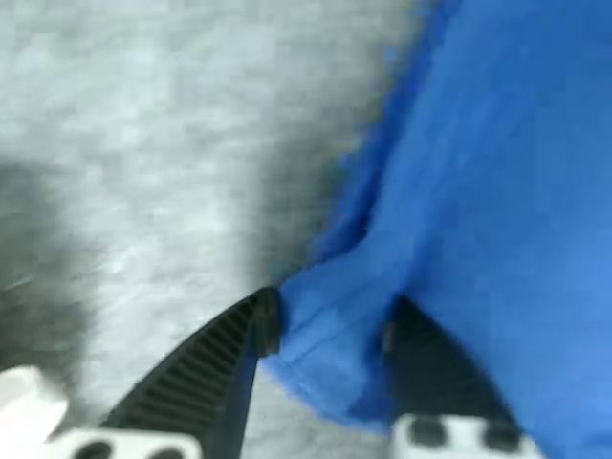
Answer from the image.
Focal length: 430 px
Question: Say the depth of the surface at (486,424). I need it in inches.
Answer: I'd estimate 3.1in.

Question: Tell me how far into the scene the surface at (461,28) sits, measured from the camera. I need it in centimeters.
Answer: I'd estimate 8.3cm.

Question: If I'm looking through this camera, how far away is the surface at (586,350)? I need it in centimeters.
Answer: Maybe 12.4cm.

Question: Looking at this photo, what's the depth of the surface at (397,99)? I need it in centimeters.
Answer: The depth is 9.0cm.

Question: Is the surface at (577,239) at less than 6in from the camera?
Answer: Yes

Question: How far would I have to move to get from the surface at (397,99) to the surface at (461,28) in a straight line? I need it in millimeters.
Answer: Approximately 17mm.

